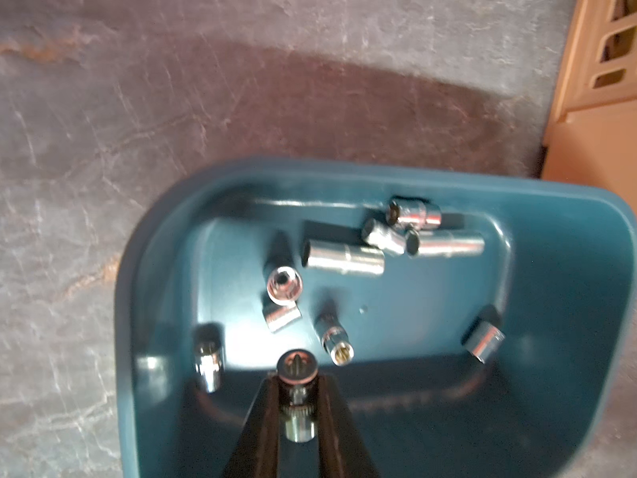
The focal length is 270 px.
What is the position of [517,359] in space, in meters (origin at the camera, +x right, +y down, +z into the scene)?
(0.142, 0.081, 0.205)

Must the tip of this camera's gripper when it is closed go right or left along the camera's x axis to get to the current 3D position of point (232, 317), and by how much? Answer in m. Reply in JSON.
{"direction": "left", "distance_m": 0.045}

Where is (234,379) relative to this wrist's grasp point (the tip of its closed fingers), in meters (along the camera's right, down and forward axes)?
(-0.046, 0.033, 0.070)

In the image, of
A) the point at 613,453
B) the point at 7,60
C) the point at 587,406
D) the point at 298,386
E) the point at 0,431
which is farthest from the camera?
the point at 613,453

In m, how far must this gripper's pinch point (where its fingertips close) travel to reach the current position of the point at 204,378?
0.079

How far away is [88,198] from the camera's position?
0.420 ft

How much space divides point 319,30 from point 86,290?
183mm

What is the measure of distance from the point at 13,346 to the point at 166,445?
0.099 meters

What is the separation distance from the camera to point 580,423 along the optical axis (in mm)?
170

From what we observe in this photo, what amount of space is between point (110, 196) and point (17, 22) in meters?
0.078

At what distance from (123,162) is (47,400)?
13.3cm

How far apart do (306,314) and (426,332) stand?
0.092 metres

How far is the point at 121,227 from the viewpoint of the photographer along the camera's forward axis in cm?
13.5

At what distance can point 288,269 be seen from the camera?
0.463 feet

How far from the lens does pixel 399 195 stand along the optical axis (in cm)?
16.6

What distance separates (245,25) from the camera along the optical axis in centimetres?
13.5

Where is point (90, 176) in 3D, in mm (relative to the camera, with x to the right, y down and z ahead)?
(-116, -30, 126)

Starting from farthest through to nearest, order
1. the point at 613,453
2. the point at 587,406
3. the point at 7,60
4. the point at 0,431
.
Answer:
the point at 613,453, the point at 587,406, the point at 0,431, the point at 7,60

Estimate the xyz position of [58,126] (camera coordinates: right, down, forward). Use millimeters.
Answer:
(-126, -51, 119)

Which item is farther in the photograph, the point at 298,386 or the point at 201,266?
the point at 201,266

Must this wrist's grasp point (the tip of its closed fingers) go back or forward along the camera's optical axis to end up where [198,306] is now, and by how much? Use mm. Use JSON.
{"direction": "forward", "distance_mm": 54}

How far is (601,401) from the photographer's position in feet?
0.539

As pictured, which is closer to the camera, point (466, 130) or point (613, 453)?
point (466, 130)

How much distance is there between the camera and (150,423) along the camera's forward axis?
0.336 feet

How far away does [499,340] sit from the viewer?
0.657ft

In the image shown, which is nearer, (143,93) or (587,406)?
(143,93)

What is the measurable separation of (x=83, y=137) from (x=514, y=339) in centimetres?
29.5
